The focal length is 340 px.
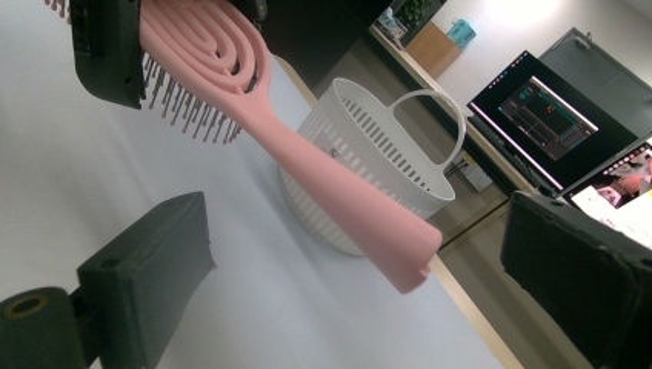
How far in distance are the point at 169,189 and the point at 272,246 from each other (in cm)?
8.7

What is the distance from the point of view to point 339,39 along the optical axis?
1.27 metres

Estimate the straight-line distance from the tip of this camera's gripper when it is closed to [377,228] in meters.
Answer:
0.03

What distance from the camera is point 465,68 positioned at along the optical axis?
13.440 feet

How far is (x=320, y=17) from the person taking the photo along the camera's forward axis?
119.9 centimetres

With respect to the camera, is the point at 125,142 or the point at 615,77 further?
the point at 615,77

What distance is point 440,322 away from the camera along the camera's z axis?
1.125ft

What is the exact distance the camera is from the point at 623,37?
3.22 meters

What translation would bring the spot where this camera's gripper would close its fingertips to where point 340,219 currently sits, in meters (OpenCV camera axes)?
(-0.002, 0.008, 0.029)

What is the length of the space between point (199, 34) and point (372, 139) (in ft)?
0.83

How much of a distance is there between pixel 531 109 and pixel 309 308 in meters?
1.73

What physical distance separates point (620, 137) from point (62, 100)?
186.1cm

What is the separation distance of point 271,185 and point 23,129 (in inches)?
6.99

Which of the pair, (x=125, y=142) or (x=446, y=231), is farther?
(x=446, y=231)

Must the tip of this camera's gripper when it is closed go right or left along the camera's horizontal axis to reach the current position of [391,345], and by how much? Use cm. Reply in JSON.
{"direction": "right", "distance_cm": 4.5}

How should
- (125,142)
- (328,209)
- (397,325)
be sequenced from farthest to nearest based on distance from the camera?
(397,325), (125,142), (328,209)

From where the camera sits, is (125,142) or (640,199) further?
(640,199)

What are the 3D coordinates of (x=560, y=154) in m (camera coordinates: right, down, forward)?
(1.078, -0.134, 1.521)

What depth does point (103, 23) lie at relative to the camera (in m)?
0.11

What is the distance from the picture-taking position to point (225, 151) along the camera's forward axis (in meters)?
0.30

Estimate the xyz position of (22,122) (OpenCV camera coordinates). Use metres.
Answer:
(-0.180, -0.037, 0.197)

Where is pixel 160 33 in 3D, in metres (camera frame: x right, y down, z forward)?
(-0.065, -0.060, 0.131)

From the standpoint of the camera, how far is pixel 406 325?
0.996 feet

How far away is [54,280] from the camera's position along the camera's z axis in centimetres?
15.5

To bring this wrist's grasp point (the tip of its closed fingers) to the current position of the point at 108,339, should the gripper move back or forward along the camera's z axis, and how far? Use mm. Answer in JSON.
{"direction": "back", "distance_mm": 53}

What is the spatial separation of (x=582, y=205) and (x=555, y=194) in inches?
4.20

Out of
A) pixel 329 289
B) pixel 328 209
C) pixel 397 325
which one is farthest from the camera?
pixel 397 325
